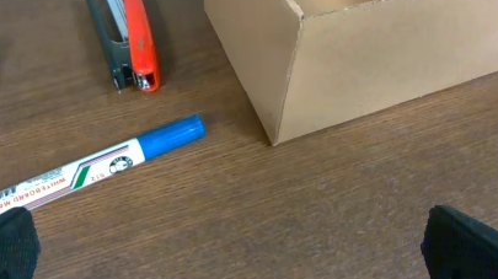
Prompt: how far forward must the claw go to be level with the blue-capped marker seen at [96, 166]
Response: 10.4 cm

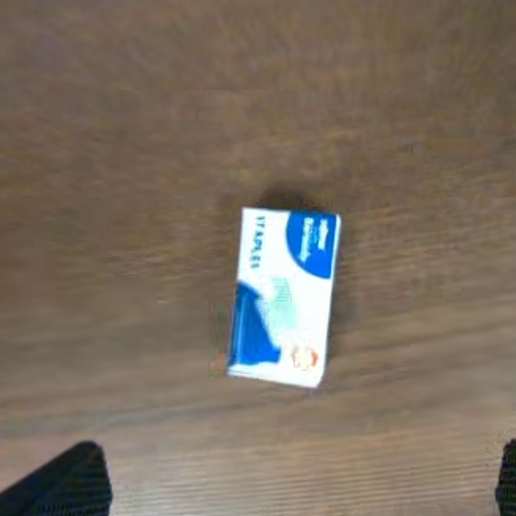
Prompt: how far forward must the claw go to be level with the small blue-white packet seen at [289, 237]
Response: 7.9 cm

